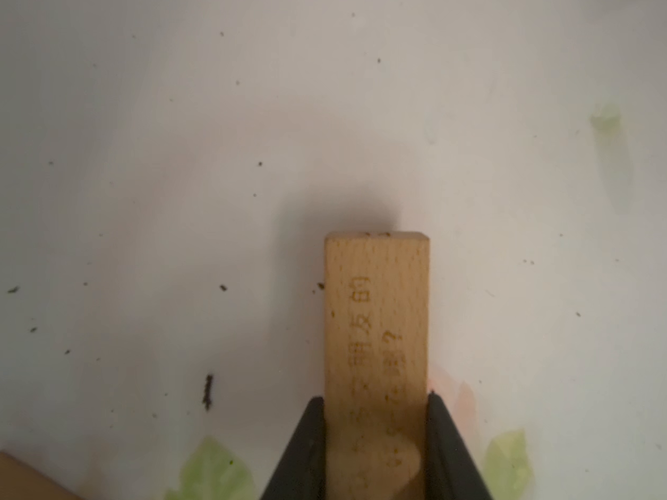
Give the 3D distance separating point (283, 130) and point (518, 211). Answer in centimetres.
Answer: Approximately 7.2 centimetres
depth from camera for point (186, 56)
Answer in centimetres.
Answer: Approximately 10.0 centimetres
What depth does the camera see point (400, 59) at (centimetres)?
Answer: Approximately 9.6 centimetres
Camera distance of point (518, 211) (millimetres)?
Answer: Approximately 100 millimetres
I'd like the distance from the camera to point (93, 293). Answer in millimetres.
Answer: Approximately 111 millimetres
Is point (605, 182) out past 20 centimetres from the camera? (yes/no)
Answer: No
